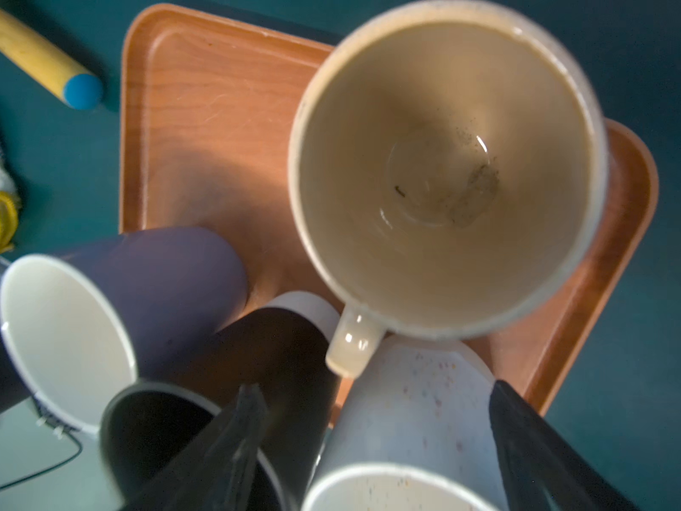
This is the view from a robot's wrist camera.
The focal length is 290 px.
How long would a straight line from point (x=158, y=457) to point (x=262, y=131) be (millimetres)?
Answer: about 170 millimetres
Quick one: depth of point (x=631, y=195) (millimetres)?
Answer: about 123 millimetres
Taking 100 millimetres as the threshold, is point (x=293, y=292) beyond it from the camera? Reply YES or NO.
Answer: YES
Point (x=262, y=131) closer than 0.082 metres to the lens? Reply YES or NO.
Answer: NO
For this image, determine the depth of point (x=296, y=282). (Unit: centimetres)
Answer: about 20.4 centimetres
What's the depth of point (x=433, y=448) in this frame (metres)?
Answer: about 0.101 metres
